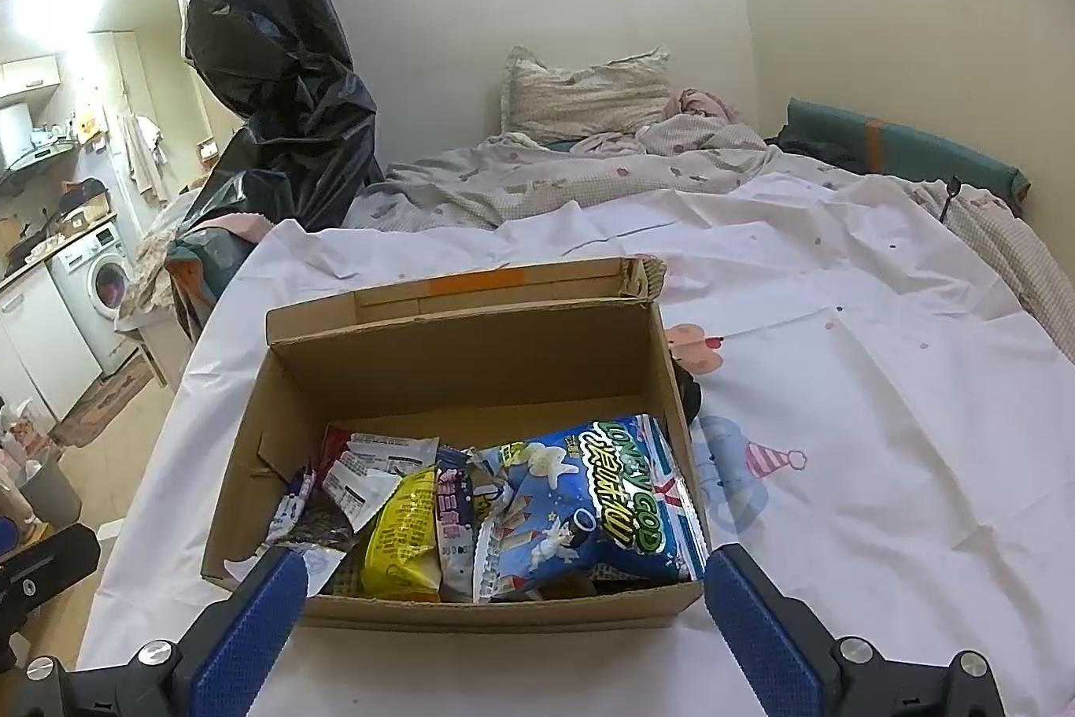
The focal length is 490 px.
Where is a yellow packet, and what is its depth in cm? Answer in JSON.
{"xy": [399, 564], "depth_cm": 24.4}
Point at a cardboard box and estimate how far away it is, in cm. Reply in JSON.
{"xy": [478, 359], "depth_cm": 34.6}
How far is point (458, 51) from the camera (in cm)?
129.6
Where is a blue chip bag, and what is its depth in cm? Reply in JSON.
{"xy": [592, 497], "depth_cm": 21.2}
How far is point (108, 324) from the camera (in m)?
2.049
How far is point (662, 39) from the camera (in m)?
1.259
